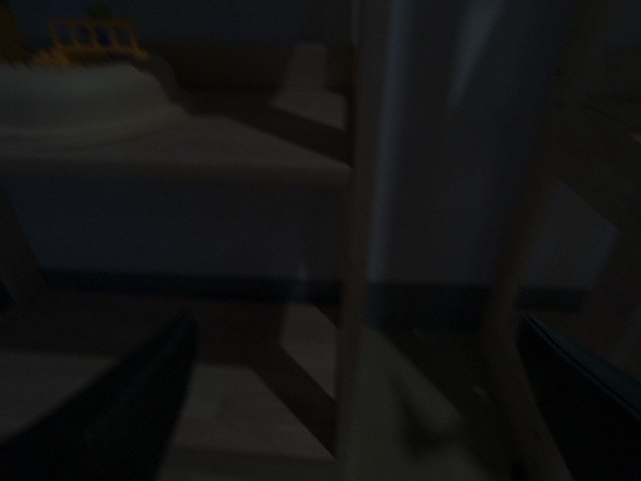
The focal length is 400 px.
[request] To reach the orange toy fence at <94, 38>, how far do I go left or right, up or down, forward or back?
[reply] Left 225 millimetres, up 52 millimetres and forward 351 millimetres
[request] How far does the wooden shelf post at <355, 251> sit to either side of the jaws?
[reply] Right 22 millimetres
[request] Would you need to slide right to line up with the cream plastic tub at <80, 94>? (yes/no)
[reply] No
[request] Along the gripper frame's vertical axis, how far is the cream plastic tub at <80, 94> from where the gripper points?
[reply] Up 15 millimetres
